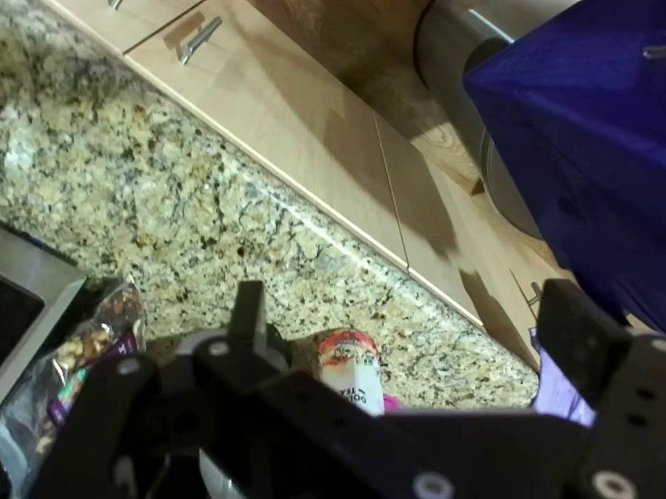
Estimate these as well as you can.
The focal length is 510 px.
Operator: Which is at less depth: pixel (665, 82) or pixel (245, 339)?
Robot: pixel (245, 339)
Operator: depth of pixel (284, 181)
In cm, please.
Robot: 47.0cm
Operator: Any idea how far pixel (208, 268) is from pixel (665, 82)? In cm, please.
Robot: 40.1cm
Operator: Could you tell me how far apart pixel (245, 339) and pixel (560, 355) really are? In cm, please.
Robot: 9.2cm
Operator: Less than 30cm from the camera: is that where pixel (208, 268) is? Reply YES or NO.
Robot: NO
